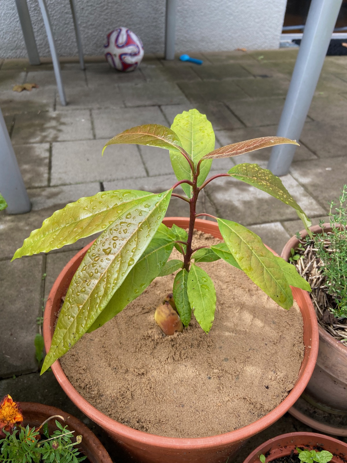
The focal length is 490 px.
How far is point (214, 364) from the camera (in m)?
0.690
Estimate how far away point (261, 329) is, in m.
0.731
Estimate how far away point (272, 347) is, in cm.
70.6
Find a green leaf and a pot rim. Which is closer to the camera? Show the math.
Green leaf: pixel (106, 270), depth: about 49.4 cm
Pot rim: pixel (185, 441), depth: about 57.8 cm
Compare the depths: 49.4 < 57.8
Closer: green leaf
